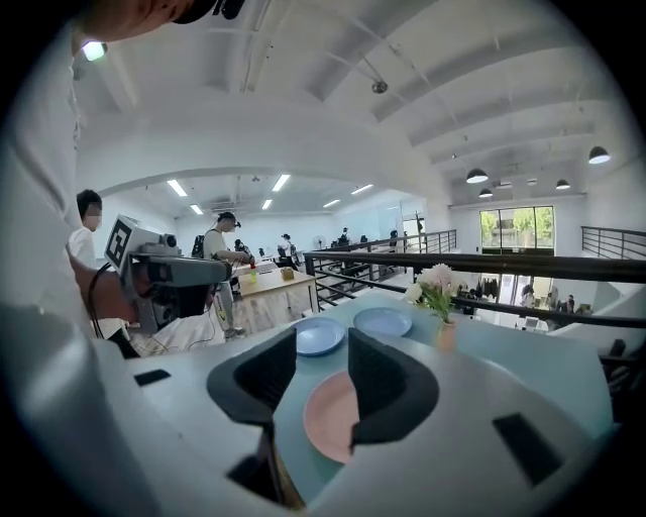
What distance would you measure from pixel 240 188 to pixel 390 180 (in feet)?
15.542

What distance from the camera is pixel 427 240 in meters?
4.323

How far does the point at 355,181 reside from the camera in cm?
266.7

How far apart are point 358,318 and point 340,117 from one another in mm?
3326

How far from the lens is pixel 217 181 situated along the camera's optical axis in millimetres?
3837

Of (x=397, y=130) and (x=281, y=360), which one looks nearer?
(x=281, y=360)

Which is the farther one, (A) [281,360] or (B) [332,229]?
(B) [332,229]

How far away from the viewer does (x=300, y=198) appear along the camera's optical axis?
5.976 m

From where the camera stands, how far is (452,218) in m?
5.267

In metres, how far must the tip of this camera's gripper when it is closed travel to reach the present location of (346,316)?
0.697

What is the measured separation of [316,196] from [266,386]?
6.449 m

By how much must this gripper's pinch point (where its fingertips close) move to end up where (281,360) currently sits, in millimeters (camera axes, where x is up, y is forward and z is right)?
(-9, -29, -17)

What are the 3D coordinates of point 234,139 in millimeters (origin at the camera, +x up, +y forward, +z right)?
(1461, 1477, -1103)

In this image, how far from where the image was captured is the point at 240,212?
5.468 metres

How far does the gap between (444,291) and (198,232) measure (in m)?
6.908

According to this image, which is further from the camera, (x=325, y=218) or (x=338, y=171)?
(x=325, y=218)

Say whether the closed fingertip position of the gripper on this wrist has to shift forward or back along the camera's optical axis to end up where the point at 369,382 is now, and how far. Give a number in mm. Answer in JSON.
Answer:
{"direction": "back", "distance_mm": 36}

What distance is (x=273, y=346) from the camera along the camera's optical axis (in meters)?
0.073

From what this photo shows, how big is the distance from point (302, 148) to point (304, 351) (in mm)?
2434

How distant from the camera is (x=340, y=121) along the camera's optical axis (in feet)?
7.544

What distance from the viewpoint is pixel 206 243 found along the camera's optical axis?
4.196ft

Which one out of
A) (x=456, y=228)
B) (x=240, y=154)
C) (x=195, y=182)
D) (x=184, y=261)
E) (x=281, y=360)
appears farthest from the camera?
(x=456, y=228)

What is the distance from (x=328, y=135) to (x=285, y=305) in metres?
3.204

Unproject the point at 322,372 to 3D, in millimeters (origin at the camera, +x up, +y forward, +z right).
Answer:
(-363, 408, 0)

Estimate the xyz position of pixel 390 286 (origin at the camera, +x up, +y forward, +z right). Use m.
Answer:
(-0.210, 0.994, 0.469)

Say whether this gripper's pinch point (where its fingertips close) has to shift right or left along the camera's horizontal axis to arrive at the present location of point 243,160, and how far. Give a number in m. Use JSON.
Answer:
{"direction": "left", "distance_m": 0.956}

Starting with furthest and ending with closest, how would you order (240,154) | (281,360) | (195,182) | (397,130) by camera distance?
(195,182) > (397,130) > (240,154) > (281,360)
